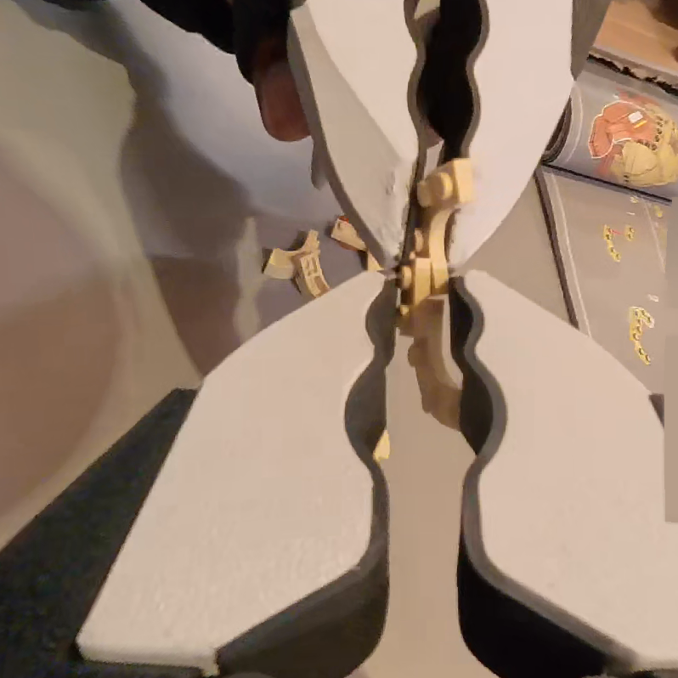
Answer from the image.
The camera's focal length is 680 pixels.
Q: Report the point-to-point distance between the point at (234, 385) and the point at (368, 370). In centimeters, please.
A: 1.9 cm.
Q: Tell me how far it is between the point at (646, 619) and the point at (447, 109). In centimeters, please.
A: 12.3 cm.
Q: How far back from the lens is the point at (368, 370)? In centimeters, please.
A: 9.9 cm.
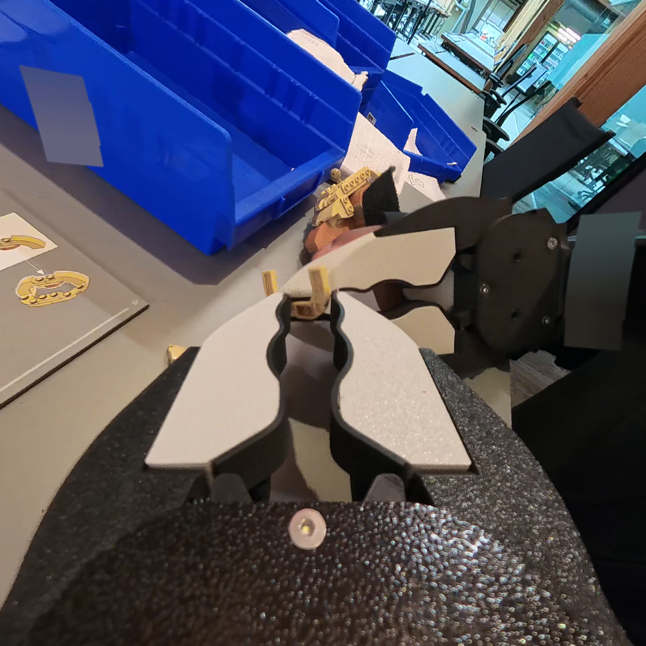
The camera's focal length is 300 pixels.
Q: Report the point-to-point distance between the point at (330, 338) and the point at (27, 405). In centimeters, please.
A: 18.4 cm.
Q: Tell me how far it is between the point at (135, 431) and the point at (271, 281). In centimeters, please.
A: 10.4 cm.
Q: How far back from the lens is the point at (27, 405)? In centimeters, please.
A: 14.0 cm.
